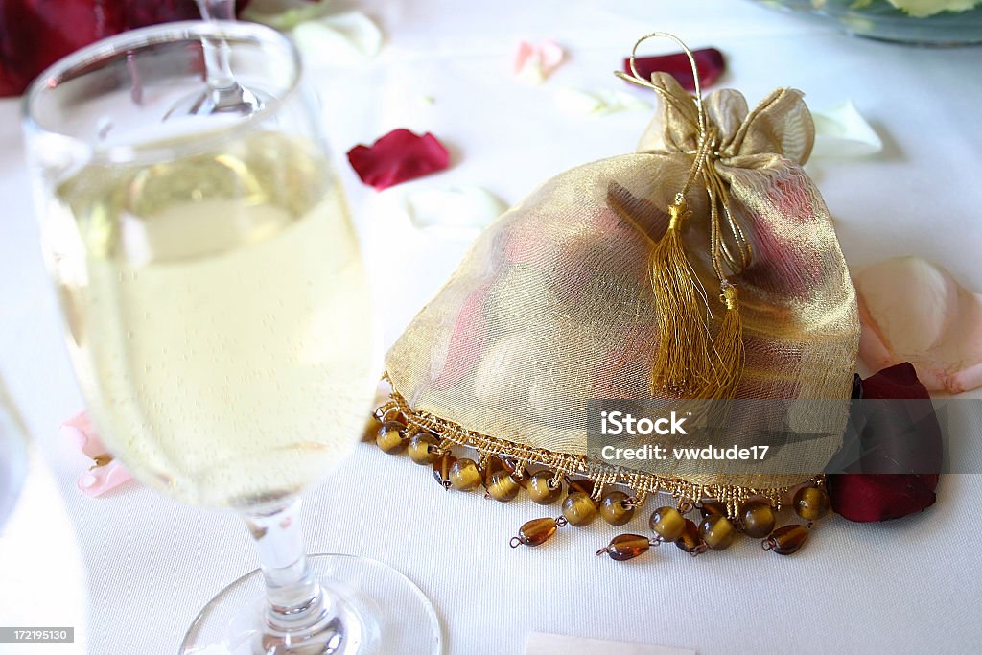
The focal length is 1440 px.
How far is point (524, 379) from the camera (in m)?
0.40
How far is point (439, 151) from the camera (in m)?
0.53
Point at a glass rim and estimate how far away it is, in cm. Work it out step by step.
Location: (145, 42)
Edge pixels: (21, 99), (295, 48)
Size in pixels = √((295 - 21)² + (99 - 48)²) = 279 px
Actual size ≈ 5.9 cm
Distance from the camera = focal length × actual size / size in pixels = 1440 × 5.9 / 279 = 30.5 cm
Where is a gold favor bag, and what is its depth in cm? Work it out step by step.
Location: (636, 298)
Edge pixels: (384, 412), (824, 208)
Size in pixels = √((824 - 384)² + (412 - 208)²) = 485 px
Actual size ≈ 13.8 cm
Distance from the camera = focal length × actual size / size in pixels = 1440 × 13.8 / 485 = 41.0 cm
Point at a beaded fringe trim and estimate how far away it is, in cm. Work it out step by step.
Location: (580, 463)
Edge pixels: (376, 412), (781, 506)
Size in pixels = √((781 - 376)² + (506 - 412)²) = 416 px
Actual size ≈ 11.4 cm
Distance from the camera = focal length × actual size / size in pixels = 1440 × 11.4 / 416 = 39.5 cm
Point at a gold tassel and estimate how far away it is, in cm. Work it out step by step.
Location: (679, 313)
Edge pixels: (677, 198), (685, 391)
Size in pixels = √((685 - 677)² + (391 - 198)²) = 193 px
Actual size ≈ 5.3 cm
Distance from the camera = focal length × actual size / size in pixels = 1440 × 5.3 / 193 = 39.5 cm
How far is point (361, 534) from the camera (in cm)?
39.3
